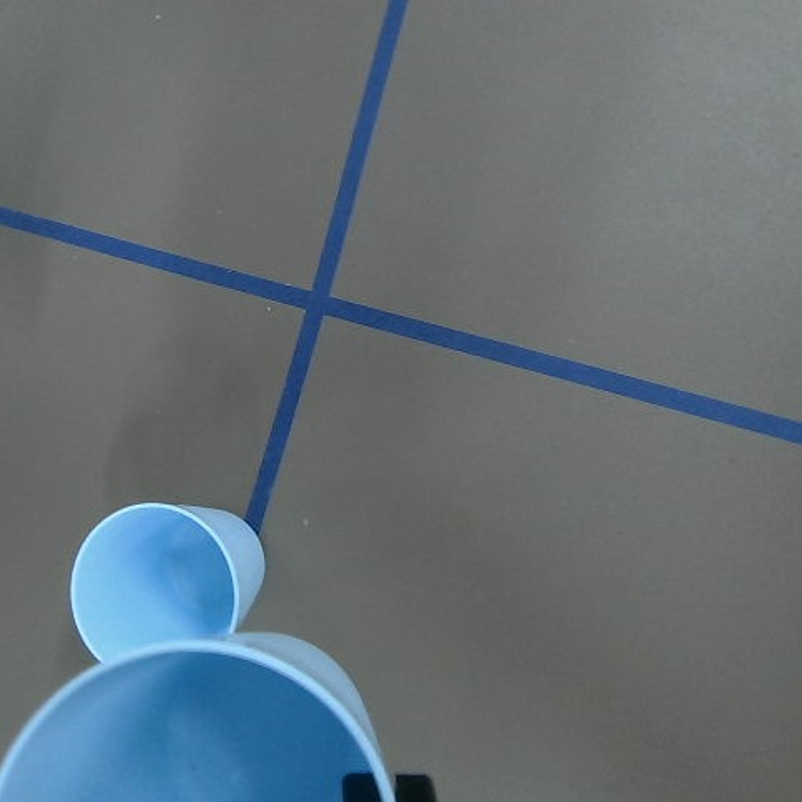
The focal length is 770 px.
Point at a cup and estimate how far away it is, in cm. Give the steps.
Pixel: (164, 572)
Opposite edges: (71, 593), (263, 553)
Span in pixels = √((263 − 71)² + (593 − 553)²) = 196 px
Real span ≈ 9.5 cm
Depth = focal length × real span ÷ span in pixels = 770 × 9.5 ÷ 196 = 37.3 cm
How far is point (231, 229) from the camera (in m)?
0.417
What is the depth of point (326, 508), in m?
0.402
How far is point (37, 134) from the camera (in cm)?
43.9
